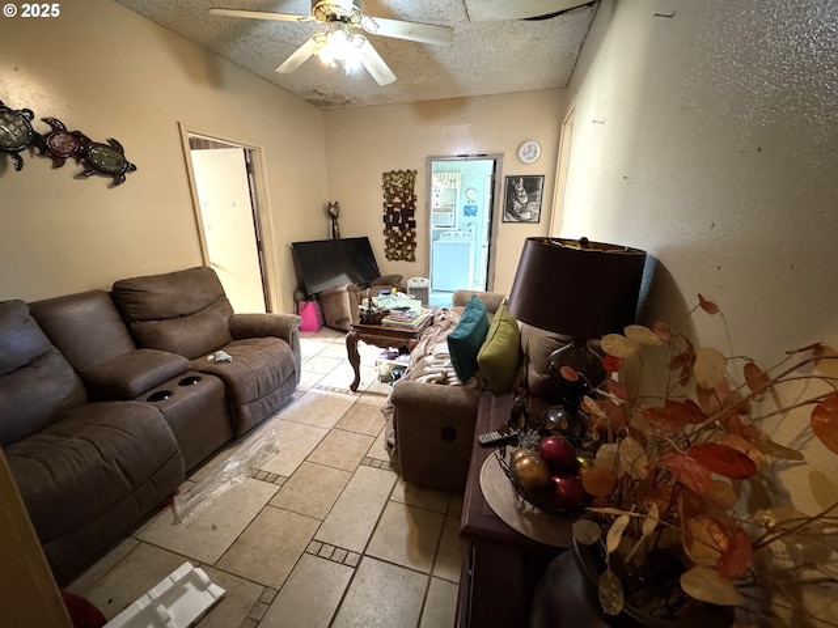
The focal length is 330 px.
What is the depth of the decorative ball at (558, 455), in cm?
87.3
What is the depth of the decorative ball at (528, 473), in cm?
84.3
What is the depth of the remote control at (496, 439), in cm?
113.3
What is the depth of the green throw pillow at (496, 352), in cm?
145.6
